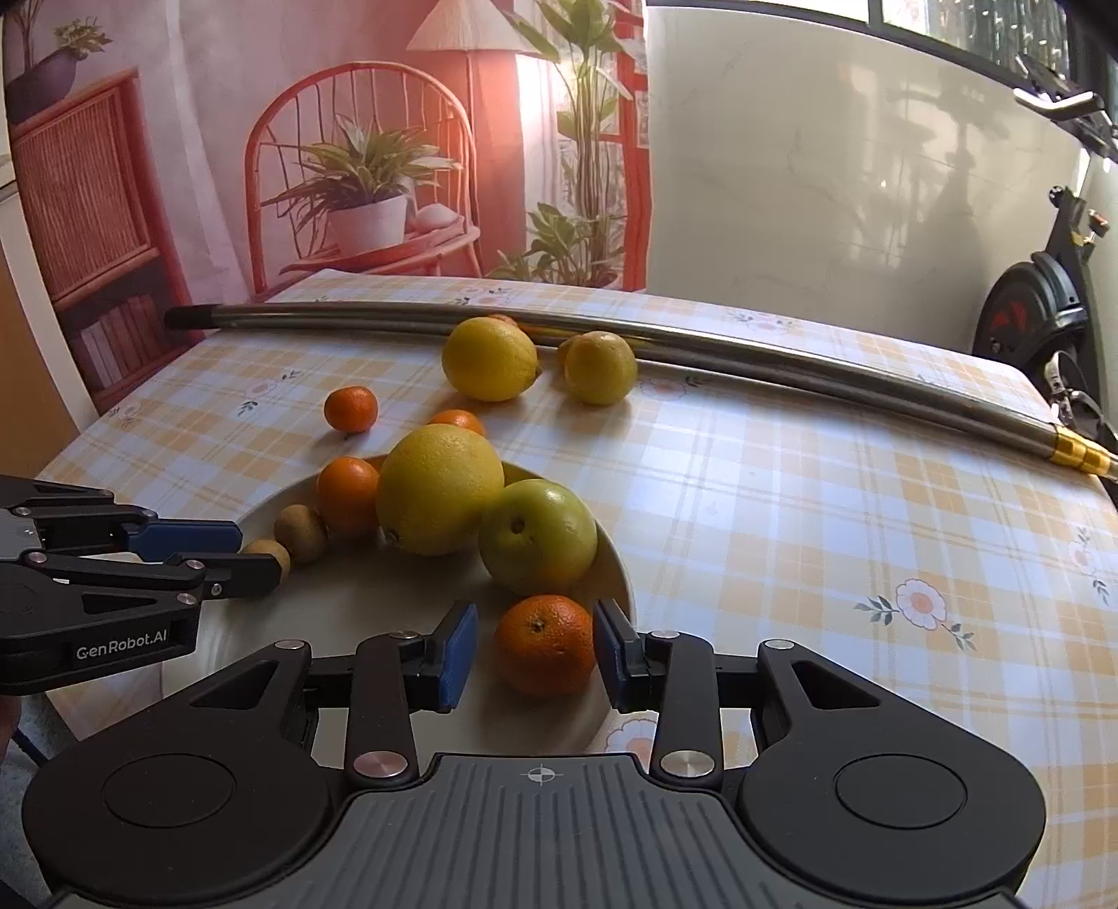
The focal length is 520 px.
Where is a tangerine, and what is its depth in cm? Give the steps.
Pixel: (347, 481)
Edge pixels: (345, 536), (348, 456)
Apparent size = √((348 − 345)² + (536 − 456)²) = 80 px
Physical size ≈ 3.8 cm
Depth = focal length × physical size ÷ apparent size = 520 × 3.8 ÷ 80 = 24.7 cm
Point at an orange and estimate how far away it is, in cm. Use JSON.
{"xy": [545, 639], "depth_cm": 16.9}
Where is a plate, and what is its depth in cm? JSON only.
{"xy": [363, 591], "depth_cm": 22.5}
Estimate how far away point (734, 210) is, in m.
1.15
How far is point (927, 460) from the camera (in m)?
0.27
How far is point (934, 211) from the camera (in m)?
0.91
